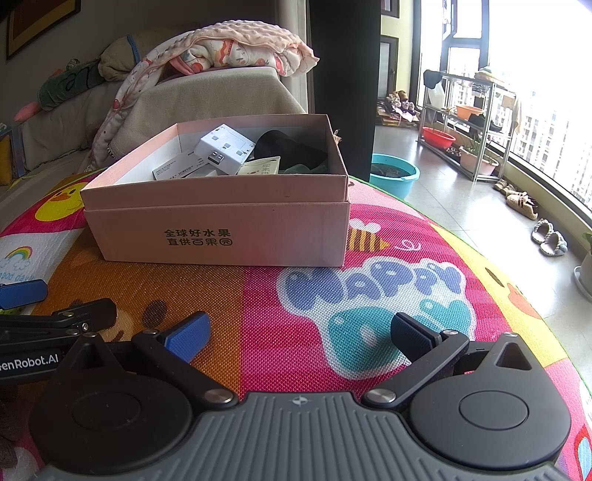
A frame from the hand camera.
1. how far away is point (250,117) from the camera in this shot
30.4 cm.
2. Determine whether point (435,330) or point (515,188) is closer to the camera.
Point (435,330).
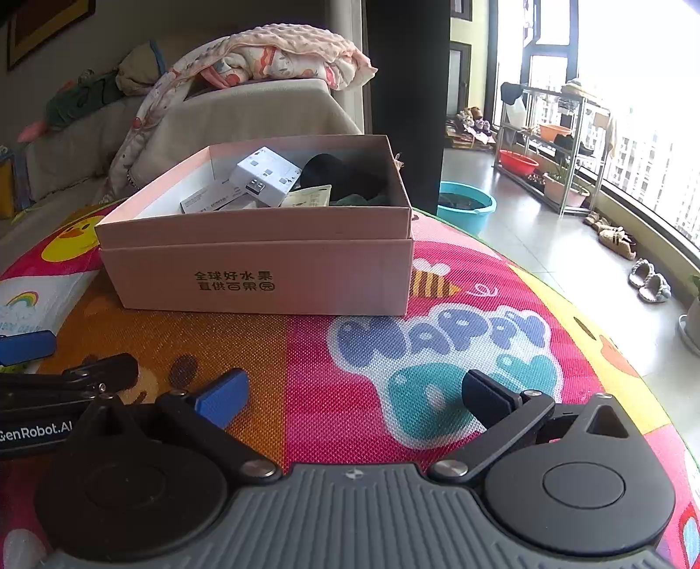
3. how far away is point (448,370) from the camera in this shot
15.9 cm.
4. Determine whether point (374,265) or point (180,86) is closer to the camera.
Point (374,265).
